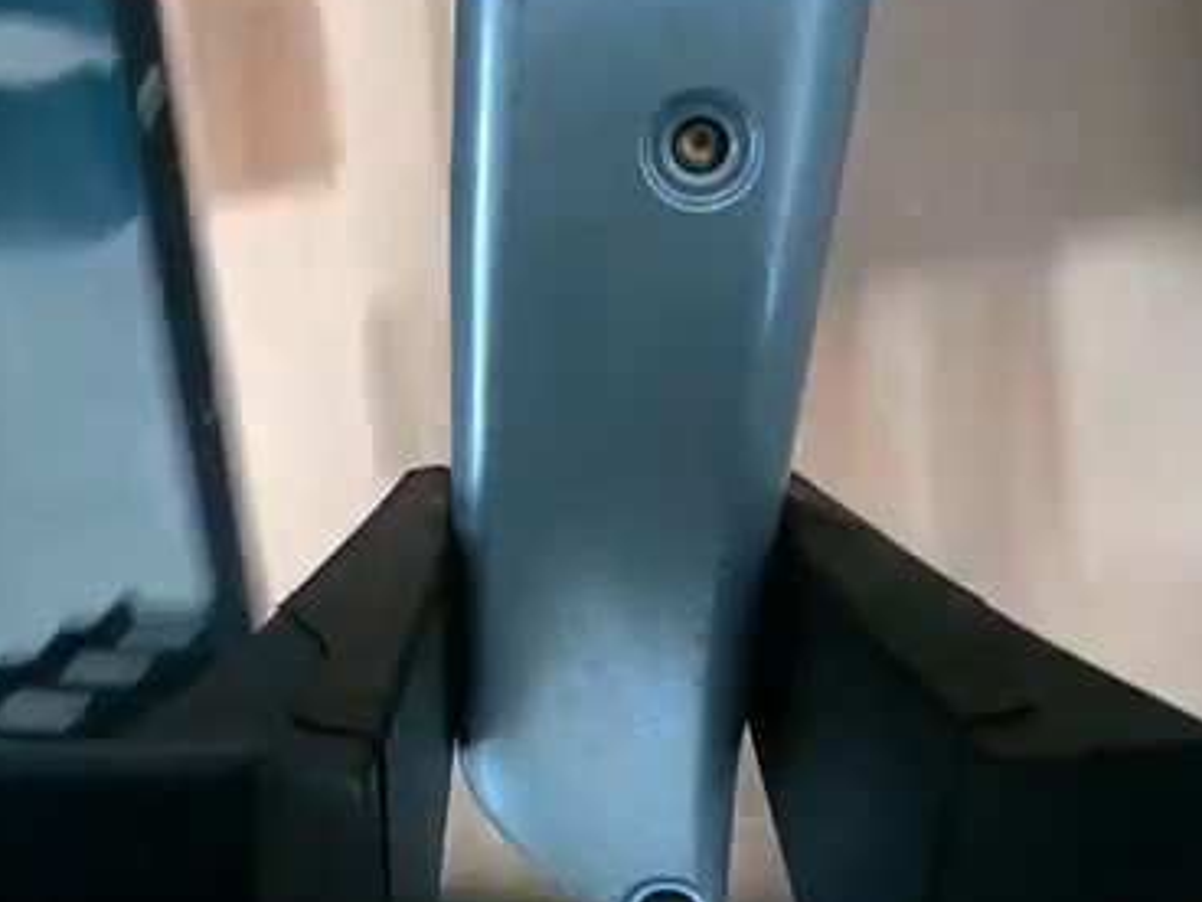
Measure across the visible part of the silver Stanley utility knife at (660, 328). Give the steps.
True span ≈ 2.7 cm
Edges: (454, 319), (810, 335)
Apparent span = √((810 - 454)² + (335 - 319)²) = 356 px
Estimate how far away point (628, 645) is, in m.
0.088
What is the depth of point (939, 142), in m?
0.237
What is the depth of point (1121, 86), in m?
0.223
